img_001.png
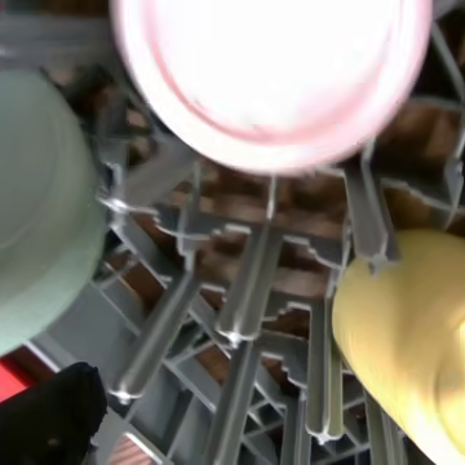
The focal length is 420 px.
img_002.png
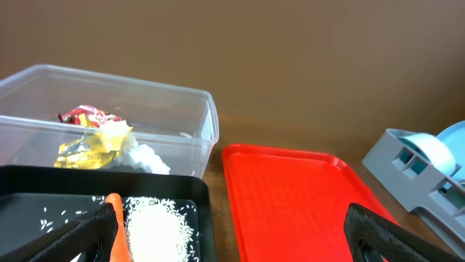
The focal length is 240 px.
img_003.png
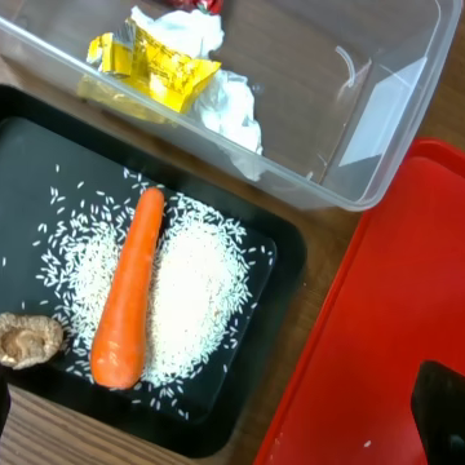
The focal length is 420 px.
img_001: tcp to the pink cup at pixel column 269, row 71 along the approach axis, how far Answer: Approximately 0.7cm.
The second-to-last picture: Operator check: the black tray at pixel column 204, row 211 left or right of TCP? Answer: Left.
